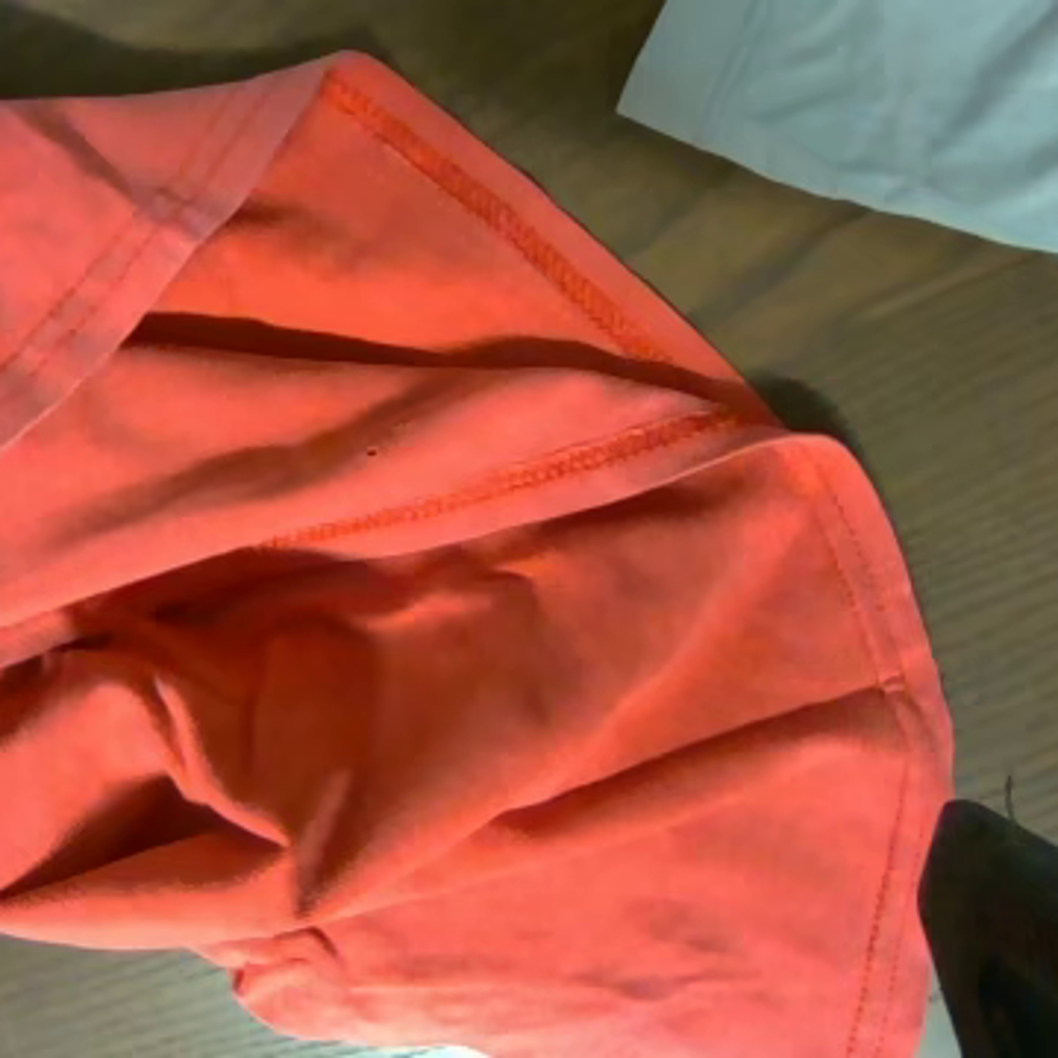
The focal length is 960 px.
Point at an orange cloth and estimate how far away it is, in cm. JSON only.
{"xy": [145, 474], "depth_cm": 20.4}
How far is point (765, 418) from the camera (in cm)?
21.8
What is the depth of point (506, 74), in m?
0.218
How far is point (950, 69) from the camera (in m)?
0.200
